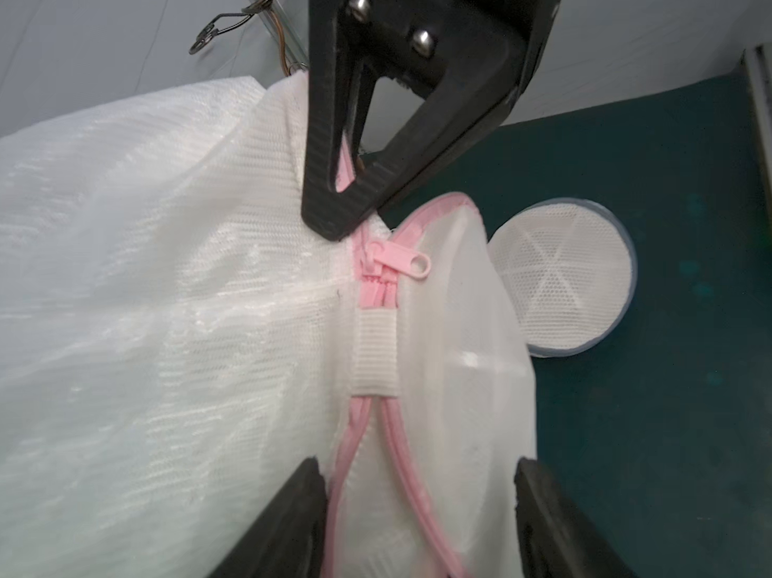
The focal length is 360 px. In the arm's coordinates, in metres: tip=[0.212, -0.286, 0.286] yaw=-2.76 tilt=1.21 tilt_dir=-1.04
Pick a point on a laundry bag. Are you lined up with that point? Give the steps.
Laundry bag: pixel (165, 346)
Where the gripper would land if lowered vertically: (429, 484)
Gap right in the image ~ -0.061 m
Gap up in the image ~ 0.029 m
Image right, in the arm's axes = (cos(yaw), sin(yaw)) = (cos(-2.76), sin(-2.76)) = (-0.928, -0.372)
Image up, in the arm's axes = (-sin(yaw), cos(yaw)) = (0.372, -0.928)
Move = gap right * image right + gap up * image up = -0.061 * (-0.928, -0.372) + 0.029 * (0.372, -0.928) = (0.067, -0.004) m
New position = tip + move = (0.212, -0.286) + (0.067, -0.004) = (0.279, -0.290) m
Length of the move = sqrt(0.067**2 + (-0.004)**2) = 0.067 m
Lined up (within 0.02 m)? 0.067 >= 0.02, so no
